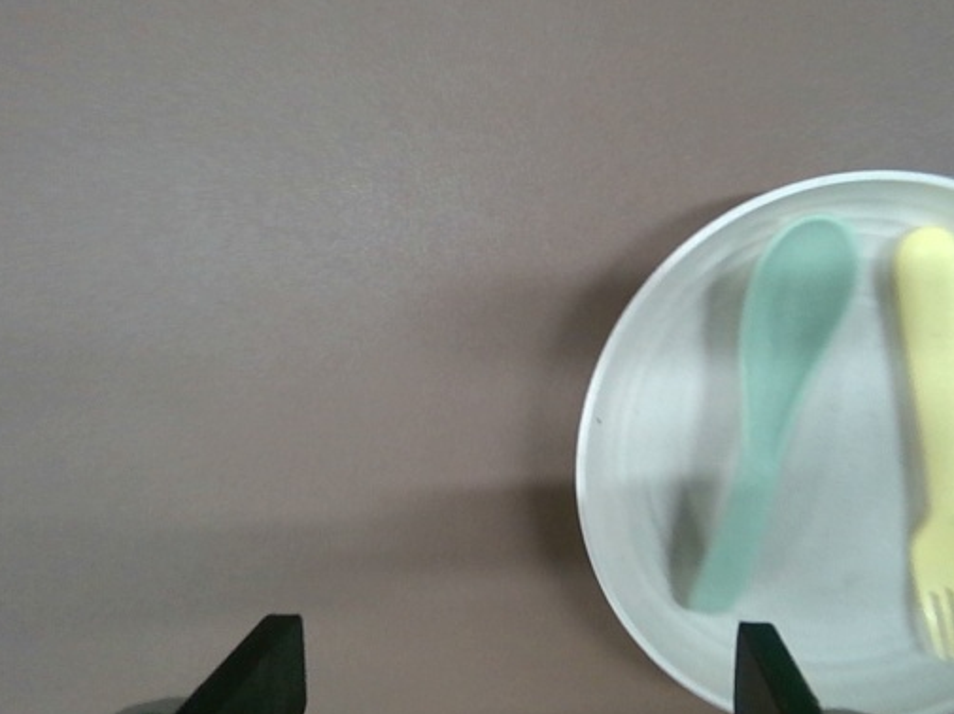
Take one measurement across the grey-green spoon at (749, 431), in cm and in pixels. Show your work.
Physical size ~ 14.7 cm
Edges: (688, 603), (826, 217)
Apparent size = sqrt((826 - 688)**2 + (603 - 217)**2) = 410 px
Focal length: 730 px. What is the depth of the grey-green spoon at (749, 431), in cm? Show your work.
Depth = focal length * physical size / apparent size = 730 * 14.7 / 410 = 26.2 cm
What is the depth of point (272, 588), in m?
0.272
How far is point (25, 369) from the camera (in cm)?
25.6
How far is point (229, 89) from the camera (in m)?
0.245
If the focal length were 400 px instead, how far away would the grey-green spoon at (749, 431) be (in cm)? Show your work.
Depth = focal length * physical size / apparent size = 400 * 14.7 / 410 = 14.3 cm
